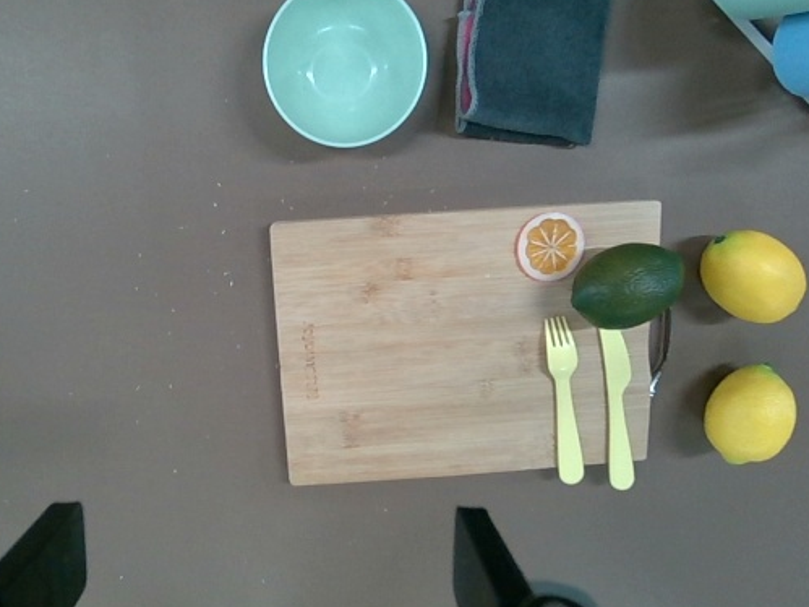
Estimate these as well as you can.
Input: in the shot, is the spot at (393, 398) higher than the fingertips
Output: Yes.
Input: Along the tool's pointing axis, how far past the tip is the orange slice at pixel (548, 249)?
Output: 37.0 centimeters forward.
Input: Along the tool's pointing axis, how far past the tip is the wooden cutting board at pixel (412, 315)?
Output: 37.8 centimeters forward.
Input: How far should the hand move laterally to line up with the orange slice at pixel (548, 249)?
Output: Should be 20.9 centimeters right.
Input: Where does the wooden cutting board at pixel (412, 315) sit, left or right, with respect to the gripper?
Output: Should be right.
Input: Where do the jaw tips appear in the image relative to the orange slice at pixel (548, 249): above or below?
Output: The jaw tips appear below the orange slice at pixel (548, 249) in the image.
